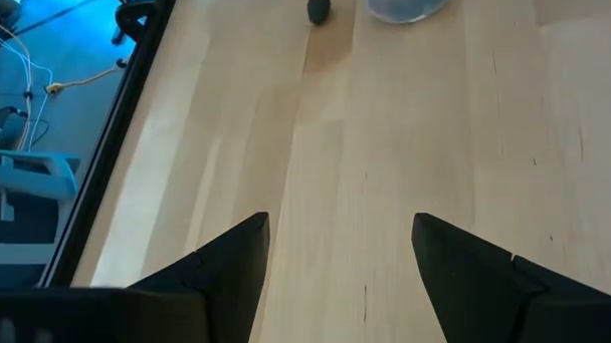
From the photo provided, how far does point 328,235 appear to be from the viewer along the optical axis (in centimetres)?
23.8

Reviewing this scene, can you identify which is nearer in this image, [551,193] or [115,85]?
[551,193]

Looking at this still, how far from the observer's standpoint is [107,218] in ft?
1.15

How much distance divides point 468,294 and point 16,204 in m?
1.34

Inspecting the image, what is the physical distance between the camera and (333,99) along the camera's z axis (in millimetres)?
287

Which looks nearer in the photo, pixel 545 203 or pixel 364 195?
pixel 545 203

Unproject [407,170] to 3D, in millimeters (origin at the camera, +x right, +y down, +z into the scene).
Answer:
(73, 0, 233)

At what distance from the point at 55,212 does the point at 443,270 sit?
135.3 cm

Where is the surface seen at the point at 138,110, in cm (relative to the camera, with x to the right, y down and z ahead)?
(-21.3, -7.7, 41.2)

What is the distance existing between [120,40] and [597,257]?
3008mm

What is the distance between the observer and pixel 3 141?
2546mm

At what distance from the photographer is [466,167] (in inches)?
8.49

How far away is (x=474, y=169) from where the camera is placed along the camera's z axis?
0.21 metres

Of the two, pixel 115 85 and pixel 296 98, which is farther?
pixel 115 85

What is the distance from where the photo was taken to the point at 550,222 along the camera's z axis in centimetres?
18.4

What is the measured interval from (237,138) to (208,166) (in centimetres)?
4.0

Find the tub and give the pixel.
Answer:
[409, 1]

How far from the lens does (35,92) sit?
2790mm
